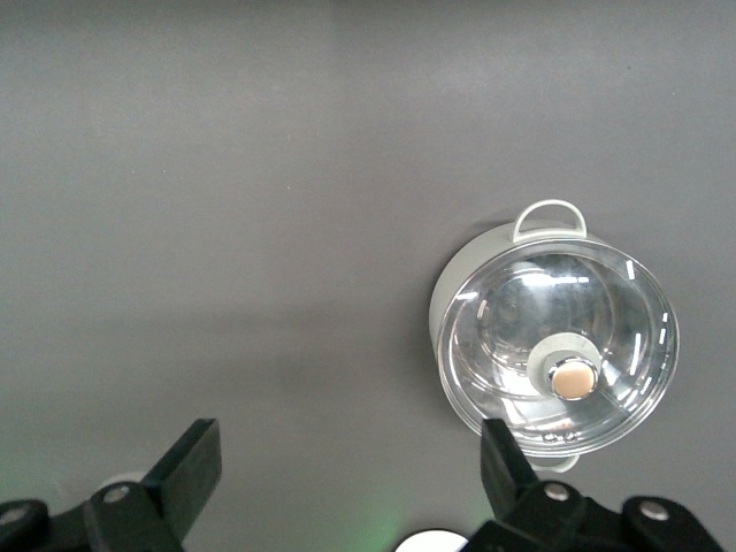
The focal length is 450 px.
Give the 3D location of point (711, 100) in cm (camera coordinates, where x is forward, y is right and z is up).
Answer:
(50.2, 38.8, 20.2)

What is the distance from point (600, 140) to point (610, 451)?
41.8 cm

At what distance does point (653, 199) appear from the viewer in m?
0.532

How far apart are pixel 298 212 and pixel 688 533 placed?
51.8 centimetres

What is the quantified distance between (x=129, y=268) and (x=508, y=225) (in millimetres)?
494

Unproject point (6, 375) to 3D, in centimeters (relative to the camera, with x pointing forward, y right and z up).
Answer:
(64.7, -53.5, -14.3)

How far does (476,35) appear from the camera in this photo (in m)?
0.505

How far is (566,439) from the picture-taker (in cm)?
47.8

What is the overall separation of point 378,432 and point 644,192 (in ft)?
1.520

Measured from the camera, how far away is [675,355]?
1.491ft

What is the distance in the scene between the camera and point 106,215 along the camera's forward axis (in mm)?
584

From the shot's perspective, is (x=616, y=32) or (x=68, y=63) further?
(x=68, y=63)

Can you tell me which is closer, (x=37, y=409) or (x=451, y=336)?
(x=451, y=336)

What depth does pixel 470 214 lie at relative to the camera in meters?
0.552

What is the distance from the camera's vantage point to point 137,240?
0.589m

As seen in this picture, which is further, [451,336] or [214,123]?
[214,123]

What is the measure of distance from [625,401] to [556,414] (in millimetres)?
73

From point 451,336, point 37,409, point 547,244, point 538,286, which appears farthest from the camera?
point 37,409

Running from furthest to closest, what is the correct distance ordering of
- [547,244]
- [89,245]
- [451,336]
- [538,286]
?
[89,245], [538,286], [451,336], [547,244]

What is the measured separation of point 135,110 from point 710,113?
684 millimetres

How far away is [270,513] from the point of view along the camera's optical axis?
0.673 meters

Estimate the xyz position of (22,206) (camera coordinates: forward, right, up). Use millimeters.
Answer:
(588, -465, 95)

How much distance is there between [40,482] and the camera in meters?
0.689
